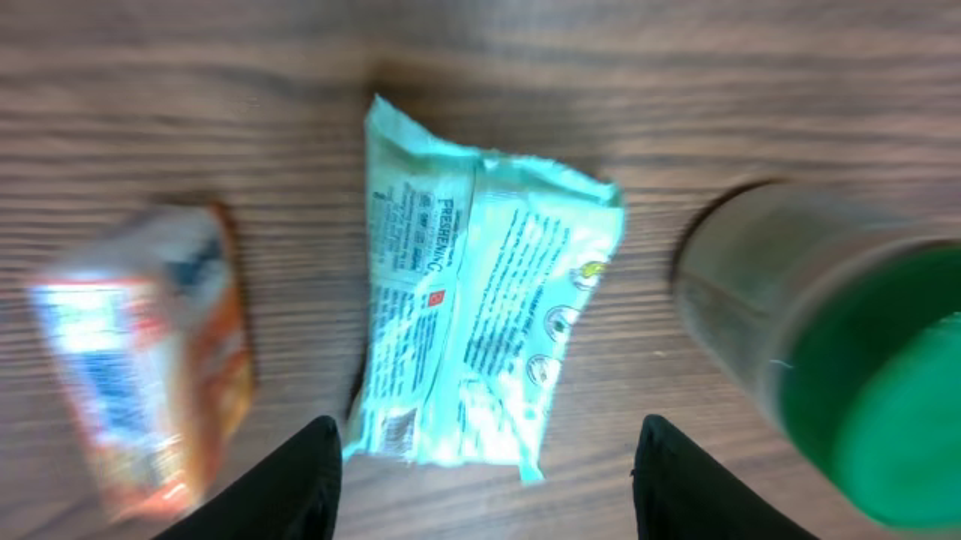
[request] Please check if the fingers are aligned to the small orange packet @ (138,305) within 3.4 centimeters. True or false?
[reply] false
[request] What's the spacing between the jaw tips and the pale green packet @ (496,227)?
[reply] 6.0 centimeters
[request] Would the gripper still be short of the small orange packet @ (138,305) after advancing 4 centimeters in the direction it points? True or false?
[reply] false
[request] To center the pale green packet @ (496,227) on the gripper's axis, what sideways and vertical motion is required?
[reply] right 0.5 centimeters, then up 2.4 centimeters
